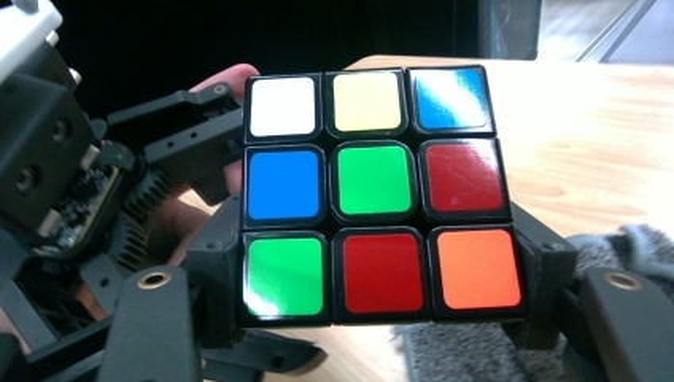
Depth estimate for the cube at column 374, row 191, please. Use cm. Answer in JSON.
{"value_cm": 7.9}
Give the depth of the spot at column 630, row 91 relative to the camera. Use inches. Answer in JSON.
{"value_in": 13.6}
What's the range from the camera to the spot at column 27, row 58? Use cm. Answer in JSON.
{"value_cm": 12.1}
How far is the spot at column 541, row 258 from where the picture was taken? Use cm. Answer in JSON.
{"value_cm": 7.0}
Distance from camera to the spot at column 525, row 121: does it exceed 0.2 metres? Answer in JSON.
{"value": true}
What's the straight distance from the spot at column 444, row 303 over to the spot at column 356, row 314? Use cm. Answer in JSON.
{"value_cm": 1.9}
